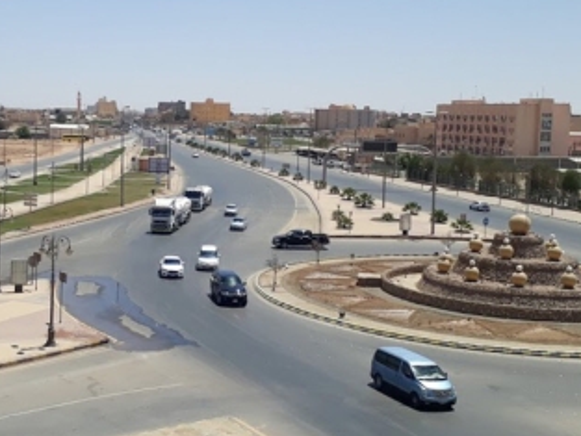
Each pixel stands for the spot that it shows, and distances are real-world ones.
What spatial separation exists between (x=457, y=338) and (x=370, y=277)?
11.2 meters

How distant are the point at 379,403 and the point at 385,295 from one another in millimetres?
16262

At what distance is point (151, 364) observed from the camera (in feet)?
86.0

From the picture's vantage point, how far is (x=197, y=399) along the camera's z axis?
74.7ft

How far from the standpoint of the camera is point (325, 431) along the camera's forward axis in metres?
20.6

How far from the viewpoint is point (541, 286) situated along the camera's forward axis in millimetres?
37298

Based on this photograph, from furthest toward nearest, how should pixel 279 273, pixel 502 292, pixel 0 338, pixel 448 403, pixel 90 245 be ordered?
pixel 90 245, pixel 279 273, pixel 502 292, pixel 0 338, pixel 448 403

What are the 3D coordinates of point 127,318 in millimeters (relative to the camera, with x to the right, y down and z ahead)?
(-6316, 3877, 32940)

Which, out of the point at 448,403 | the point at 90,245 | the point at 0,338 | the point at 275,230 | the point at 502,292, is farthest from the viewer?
the point at 275,230

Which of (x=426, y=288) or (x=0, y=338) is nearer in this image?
(x=0, y=338)

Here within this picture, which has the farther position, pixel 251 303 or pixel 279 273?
pixel 279 273

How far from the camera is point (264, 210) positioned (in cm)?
7826

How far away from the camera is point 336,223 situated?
224 feet

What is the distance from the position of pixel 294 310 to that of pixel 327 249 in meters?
20.8

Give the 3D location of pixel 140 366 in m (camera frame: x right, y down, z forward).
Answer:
(-4.57, 4.51, 25.99)

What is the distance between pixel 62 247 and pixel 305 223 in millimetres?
23496

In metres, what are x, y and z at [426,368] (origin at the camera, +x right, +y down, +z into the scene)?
(3.59, 4.00, 23.38)

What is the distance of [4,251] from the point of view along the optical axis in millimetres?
49286

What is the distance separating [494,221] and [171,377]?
5475 centimetres

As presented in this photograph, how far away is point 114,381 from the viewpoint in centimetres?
2433

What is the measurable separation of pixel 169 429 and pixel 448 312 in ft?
60.9

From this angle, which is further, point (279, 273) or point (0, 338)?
point (279, 273)

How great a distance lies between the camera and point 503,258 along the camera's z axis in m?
38.2
